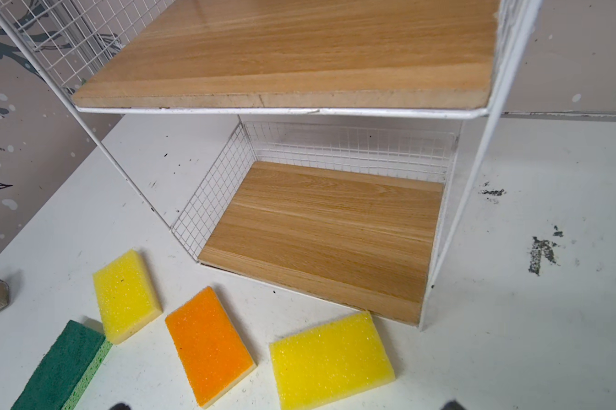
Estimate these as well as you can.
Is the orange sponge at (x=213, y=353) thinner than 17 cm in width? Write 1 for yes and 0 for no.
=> 1
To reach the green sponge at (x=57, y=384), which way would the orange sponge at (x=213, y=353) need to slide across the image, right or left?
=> left
